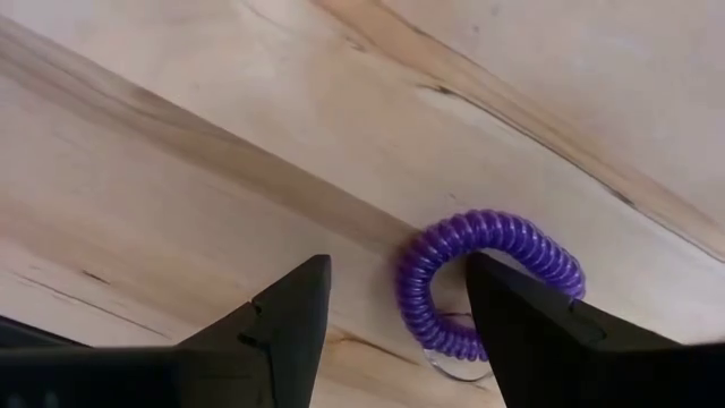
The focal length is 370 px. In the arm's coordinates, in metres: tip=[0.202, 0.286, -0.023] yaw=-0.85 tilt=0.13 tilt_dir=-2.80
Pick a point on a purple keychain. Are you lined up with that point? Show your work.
Purple keychain: pixel (417, 279)
Where the gripper would land: (401, 268)
Offset right in the picture: about 0.002 m
Offset up in the picture: about 0.009 m, ignoring height (the point only appears below the landing spot because of the viewpoint)
Picture right, in the arm's axes = (cos(yaw), sin(yaw)) = (cos(-0.85), sin(-0.85)) = (0.660, -0.751)
Picture up, in the arm's axes = (-sin(yaw), cos(yaw)) = (0.751, 0.660)
Move = offset right * picture right + offset up * picture up = 0.002 * (0.660, -0.751) + 0.009 * (0.751, 0.660) = (0.008, 0.004) m
New position = tip + move = (0.202, 0.286) + (0.008, 0.004) = (0.210, 0.290) m
Length of the move = sqrt(0.008^2 + 0.004^2) = 0.009 m
Lined up (within 0.02 m)? 0.009 < 0.02, so yes
